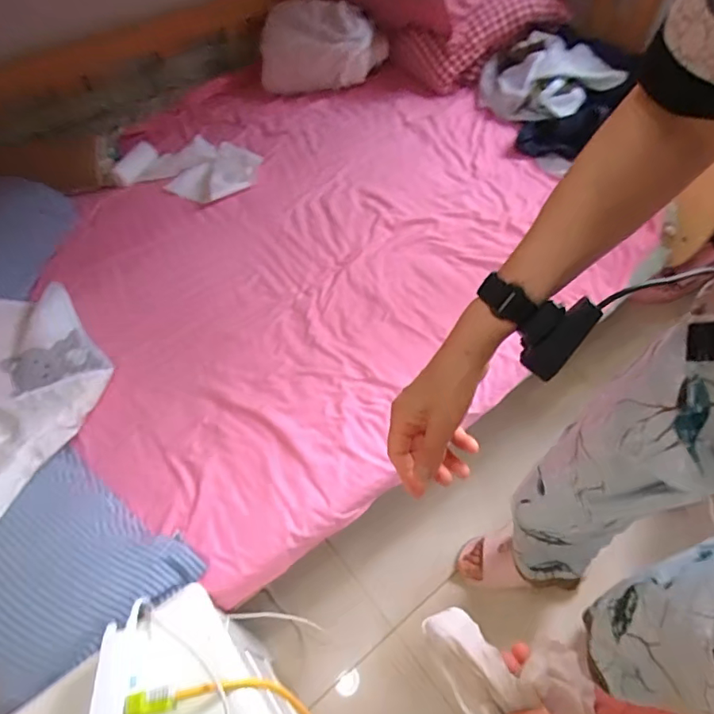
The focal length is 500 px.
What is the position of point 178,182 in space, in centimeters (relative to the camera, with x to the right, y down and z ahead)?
(-44.2, -43.2, 122.4)

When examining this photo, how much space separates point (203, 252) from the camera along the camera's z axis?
3.593 ft

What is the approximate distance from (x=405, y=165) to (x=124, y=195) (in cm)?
69.6

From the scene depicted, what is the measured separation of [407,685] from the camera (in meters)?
0.921

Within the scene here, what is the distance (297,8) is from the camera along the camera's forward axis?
1486 millimetres

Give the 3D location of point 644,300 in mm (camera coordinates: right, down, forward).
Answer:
(731, -144, 1260)

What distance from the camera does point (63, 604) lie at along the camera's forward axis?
0.606 m

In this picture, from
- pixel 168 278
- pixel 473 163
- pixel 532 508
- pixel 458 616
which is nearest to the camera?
pixel 458 616

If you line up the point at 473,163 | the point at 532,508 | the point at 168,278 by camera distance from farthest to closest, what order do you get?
1. the point at 473,163
2. the point at 168,278
3. the point at 532,508

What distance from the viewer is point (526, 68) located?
1252 mm

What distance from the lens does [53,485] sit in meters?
0.738

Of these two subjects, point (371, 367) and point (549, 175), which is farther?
point (549, 175)

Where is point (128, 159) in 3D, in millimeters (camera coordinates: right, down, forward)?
(-583, -502, 1263)

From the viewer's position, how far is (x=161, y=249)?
1135 millimetres

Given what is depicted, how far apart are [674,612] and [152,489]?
72.8cm

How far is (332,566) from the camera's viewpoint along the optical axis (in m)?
1.007

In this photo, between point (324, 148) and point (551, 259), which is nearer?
point (551, 259)

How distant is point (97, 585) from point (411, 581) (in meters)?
0.603

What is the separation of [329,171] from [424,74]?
435mm

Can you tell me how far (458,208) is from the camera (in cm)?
110.8

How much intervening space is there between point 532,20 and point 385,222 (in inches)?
29.68

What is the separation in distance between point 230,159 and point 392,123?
42.8cm

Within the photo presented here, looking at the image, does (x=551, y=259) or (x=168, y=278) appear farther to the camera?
(x=168, y=278)
